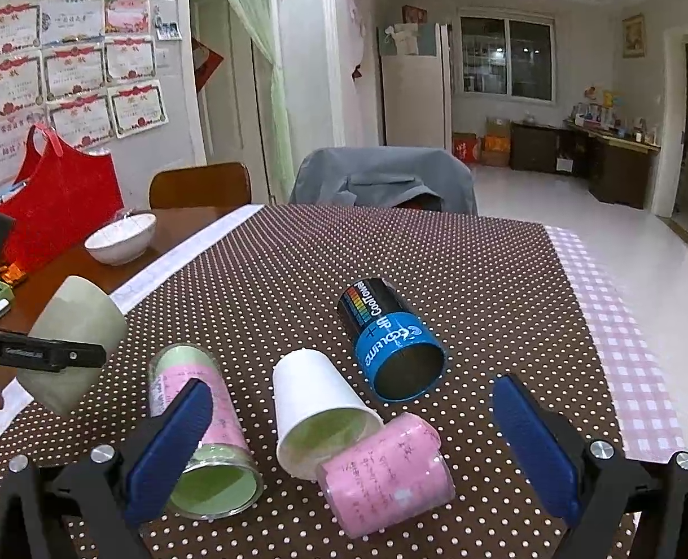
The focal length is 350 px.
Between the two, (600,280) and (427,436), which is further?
(600,280)

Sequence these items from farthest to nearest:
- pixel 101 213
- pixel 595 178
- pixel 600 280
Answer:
pixel 595 178
pixel 101 213
pixel 600 280

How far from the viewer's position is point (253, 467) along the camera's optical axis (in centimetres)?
18.6

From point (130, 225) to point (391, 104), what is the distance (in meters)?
3.407

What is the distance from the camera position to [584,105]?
11.526 feet

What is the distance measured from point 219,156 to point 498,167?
3511mm

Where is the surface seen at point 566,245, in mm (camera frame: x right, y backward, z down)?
(378, -504, -59)

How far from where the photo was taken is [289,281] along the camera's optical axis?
0.468 meters

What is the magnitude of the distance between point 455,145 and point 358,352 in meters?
4.628

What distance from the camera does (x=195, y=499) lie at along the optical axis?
182mm

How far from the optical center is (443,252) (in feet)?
1.669

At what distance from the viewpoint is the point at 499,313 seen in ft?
1.211

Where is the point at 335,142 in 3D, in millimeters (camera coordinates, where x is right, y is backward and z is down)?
(-60, -2236, -926)

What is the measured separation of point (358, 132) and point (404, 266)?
2394 mm

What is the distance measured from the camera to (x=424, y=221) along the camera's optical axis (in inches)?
24.34

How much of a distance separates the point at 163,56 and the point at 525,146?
421.1 cm

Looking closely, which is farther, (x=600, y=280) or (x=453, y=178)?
(x=453, y=178)

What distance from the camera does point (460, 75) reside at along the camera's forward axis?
3.988 metres

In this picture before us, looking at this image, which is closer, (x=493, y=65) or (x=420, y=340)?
(x=420, y=340)

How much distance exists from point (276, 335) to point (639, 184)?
13.511ft

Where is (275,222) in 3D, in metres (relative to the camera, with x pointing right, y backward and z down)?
(-0.135, -0.670, -0.111)

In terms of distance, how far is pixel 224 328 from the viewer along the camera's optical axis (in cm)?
38.4

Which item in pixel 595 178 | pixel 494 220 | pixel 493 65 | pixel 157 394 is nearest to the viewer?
pixel 157 394
